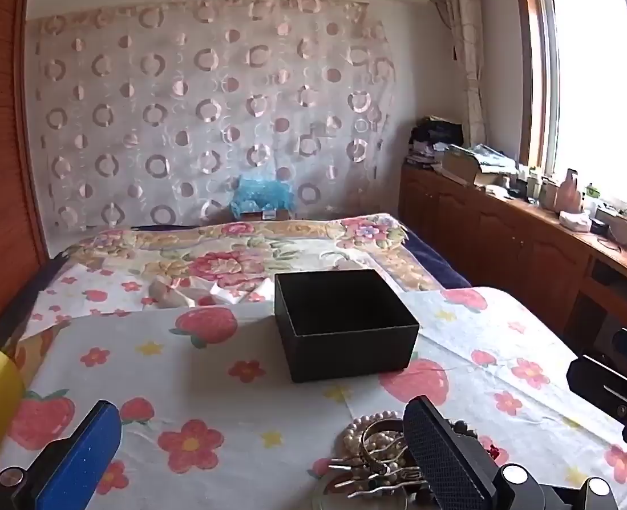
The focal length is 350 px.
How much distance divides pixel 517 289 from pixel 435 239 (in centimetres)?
71.7

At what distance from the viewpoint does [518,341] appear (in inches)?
16.25

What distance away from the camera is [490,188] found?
5.539 ft

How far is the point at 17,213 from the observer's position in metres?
0.882

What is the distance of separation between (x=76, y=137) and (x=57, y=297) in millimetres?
1437

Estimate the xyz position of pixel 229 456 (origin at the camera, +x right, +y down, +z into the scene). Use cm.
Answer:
(-6.3, 15.8, 23.7)

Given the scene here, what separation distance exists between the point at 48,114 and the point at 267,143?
141.0 centimetres

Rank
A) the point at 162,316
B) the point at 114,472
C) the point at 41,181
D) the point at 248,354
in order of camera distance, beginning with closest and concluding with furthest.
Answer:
the point at 114,472
the point at 248,354
the point at 162,316
the point at 41,181

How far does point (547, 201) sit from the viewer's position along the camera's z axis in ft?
5.068

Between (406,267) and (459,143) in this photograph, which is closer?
(406,267)

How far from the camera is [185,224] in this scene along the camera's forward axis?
2.122 m

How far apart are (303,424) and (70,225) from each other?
2.244 meters

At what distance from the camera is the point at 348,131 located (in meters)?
2.175

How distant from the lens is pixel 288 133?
2121mm

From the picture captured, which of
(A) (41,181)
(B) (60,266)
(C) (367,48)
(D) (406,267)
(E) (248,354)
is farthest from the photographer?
(C) (367,48)

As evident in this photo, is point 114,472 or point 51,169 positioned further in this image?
point 51,169

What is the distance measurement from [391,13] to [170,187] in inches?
74.86

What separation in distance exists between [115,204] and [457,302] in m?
2.073

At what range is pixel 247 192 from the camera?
2155 millimetres

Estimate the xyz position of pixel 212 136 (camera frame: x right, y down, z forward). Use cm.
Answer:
(-58.5, -73.4, 198.6)

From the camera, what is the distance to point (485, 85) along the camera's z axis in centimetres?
193.7

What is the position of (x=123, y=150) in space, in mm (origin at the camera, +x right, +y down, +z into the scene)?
(-1108, -668, 1831)

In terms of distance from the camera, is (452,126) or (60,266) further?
(452,126)
